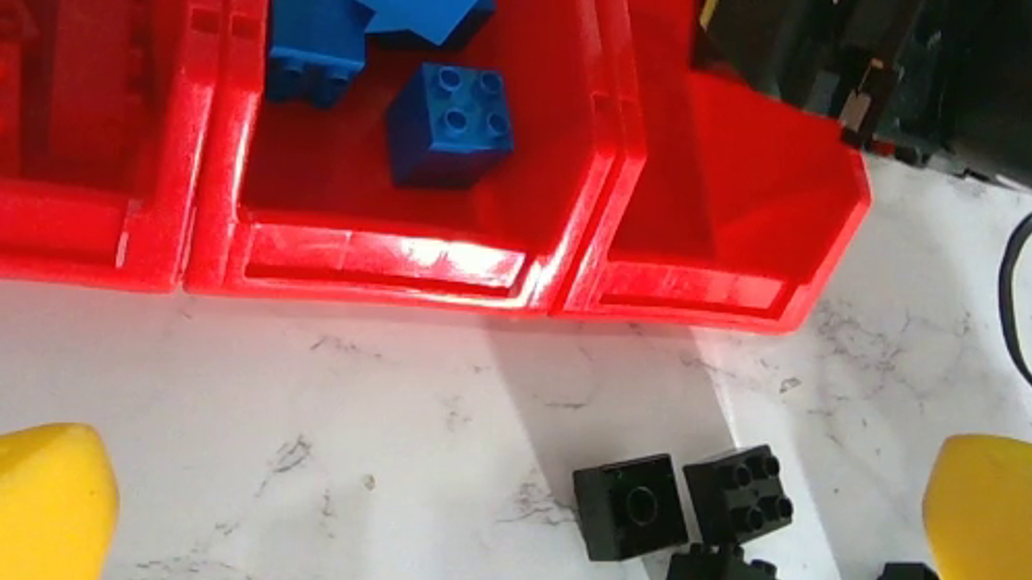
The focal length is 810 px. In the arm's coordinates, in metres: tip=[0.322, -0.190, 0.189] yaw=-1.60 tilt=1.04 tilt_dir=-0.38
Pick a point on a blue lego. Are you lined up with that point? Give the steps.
Blue lego: pixel (446, 125)
Spot straight below the gripper: (217, 535)
Gap right in the image ~ 0.045 m
Gap up in the image ~ 0.128 m
Image right, in the arm's axes = (cos(yaw), sin(yaw)) = (cos(-1.60), sin(-1.60)) = (-0.029, -1.000)
Image up, in the arm's axes = (-sin(yaw), cos(yaw)) = (1.000, -0.029)
Move = gap right * image right + gap up * image up = 0.045 * (-0.029, -1.000) + 0.128 * (1.000, -0.029) = (0.127, -0.049) m
New position = tip + move = (0.322, -0.190) + (0.127, -0.049) = (0.449, -0.239) m
Distance to move = sqrt(0.127**2 + (-0.049)**2) = 0.136 m
Lined up (within 0.02 m)? 0.136 >= 0.02, so no
